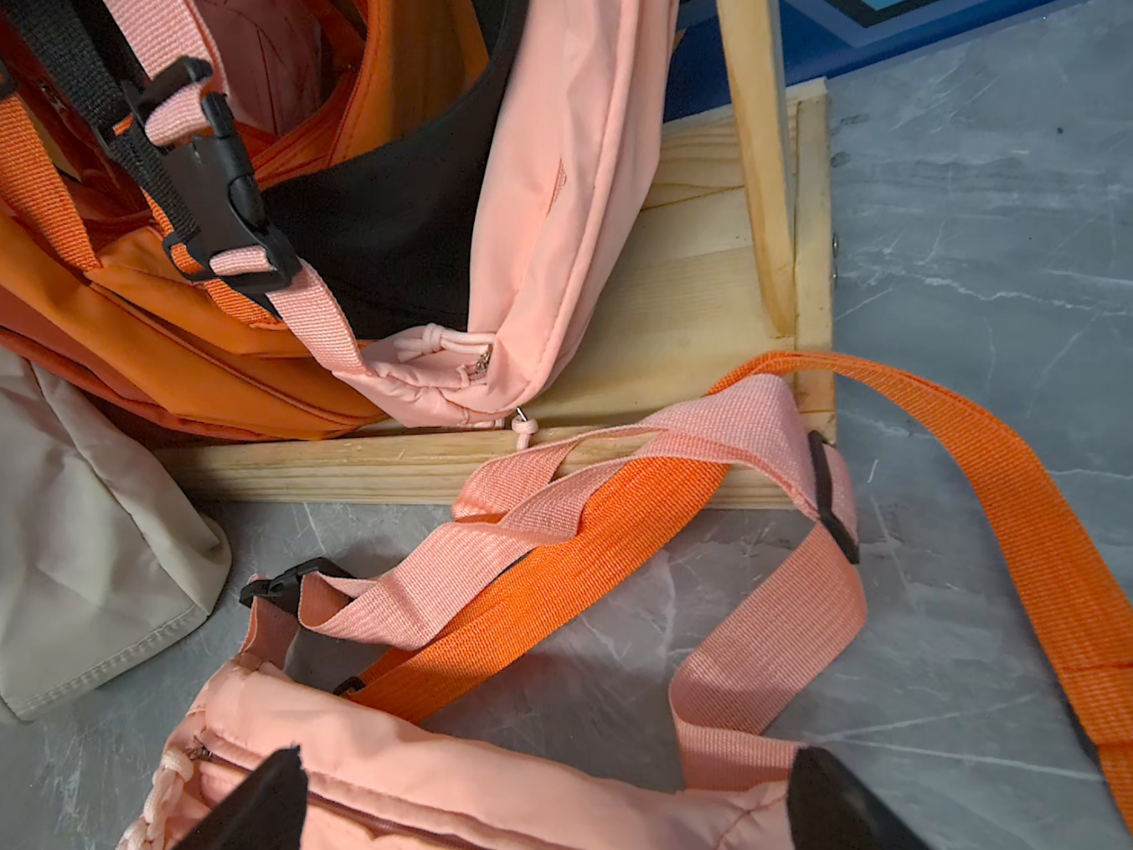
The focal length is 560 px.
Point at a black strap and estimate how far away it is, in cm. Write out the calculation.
Position in the image: (64, 7)
Edge pixels: (75, 109), (138, 63)
Span in the image = √((138 - 75)² + (109 - 63)²) = 78 px
True span ≈ 2.7 cm
Distance = focal length · true span / span in the image = 560 · 2.7 / 78 = 19.4 cm
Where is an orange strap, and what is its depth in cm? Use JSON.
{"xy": [1114, 677], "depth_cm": 18.1}
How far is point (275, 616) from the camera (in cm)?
33.7
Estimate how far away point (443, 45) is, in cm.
29.1
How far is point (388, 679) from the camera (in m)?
0.28
